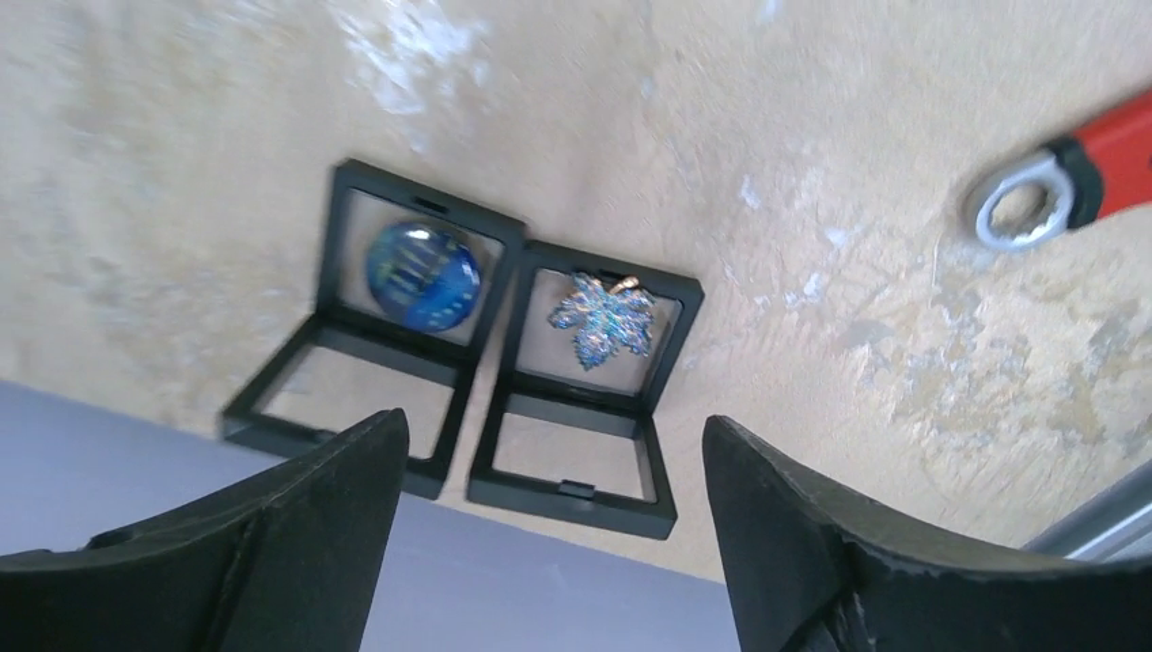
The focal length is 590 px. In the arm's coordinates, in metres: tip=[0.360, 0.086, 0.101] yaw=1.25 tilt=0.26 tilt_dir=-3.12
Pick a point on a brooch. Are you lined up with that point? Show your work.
Brooch: at (610, 313)
Going straight down, the gripper lands at: (583, 269)
Offset right in the image ≈ 0.010 m
Offset up in the image ≈ -0.019 m
Image right, in the arm's axes = (cos(yaw), sin(yaw)) = (cos(1.25), sin(1.25)) = (0.315, 0.949)
Image up, in the arm's axes = (-sin(yaw), cos(yaw)) = (-0.949, 0.315)
Move = offset right × image right + offset up × image up = 0.010 × (0.315, 0.949) + (-0.019) × (-0.949, 0.315) = (0.021, 0.004) m
Goal = tip + move = (0.360, 0.086) + (0.021, 0.004) = (0.381, 0.090) m
Distance to move = √(0.021² + 0.004²) = 0.021 m
Lined up (within 0.02 m)? 0.021 ≥ 0.02, so no
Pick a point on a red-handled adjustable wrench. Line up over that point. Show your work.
Red-handled adjustable wrench: at (1090, 169)
Going straight down, the gripper lands at: (583, 269)
Offset right in the image ≈ 0.158 m
Offset up in the image ≈ 0.046 m
Image right, in the arm's axes = (cos(yaw), sin(yaw)) = (cos(1.25), sin(1.25)) = (0.315, 0.949)
Image up, in the arm's axes = (-sin(yaw), cos(yaw)) = (-0.949, 0.315)
Move = offset right × image right + offset up × image up = 0.158 × (0.315, 0.949) + 0.046 × (-0.949, 0.315) = (0.006, 0.164) m
Goal = tip + move = (0.360, 0.086) + (0.006, 0.164) = (0.366, 0.250) m
Distance to move = √(0.006² + 0.164²) = 0.164 m
Lined up before moving (within 0.02 m)? 0.164 ≥ 0.02, so no
